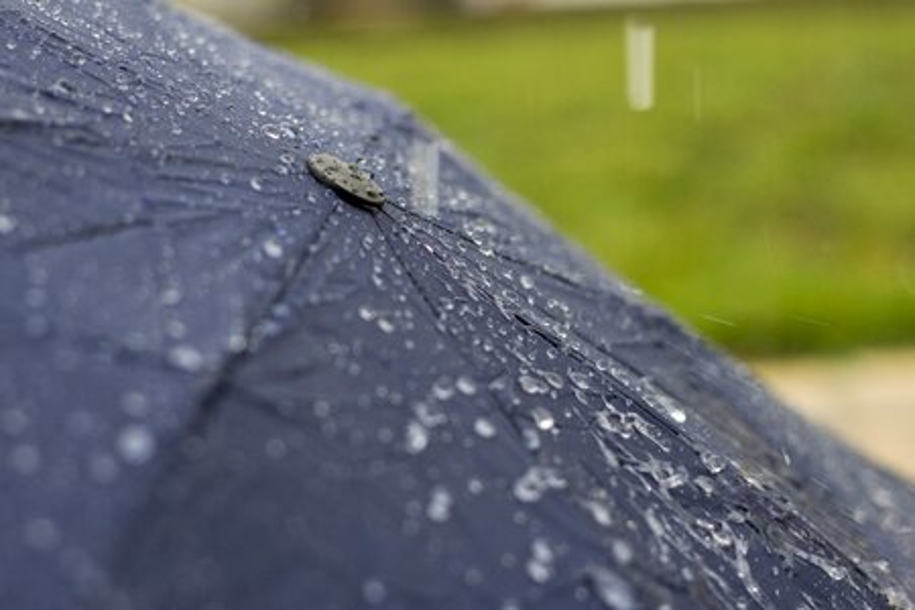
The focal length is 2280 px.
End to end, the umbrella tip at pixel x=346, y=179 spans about 1 in.
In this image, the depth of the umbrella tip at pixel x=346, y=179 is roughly 25 in.
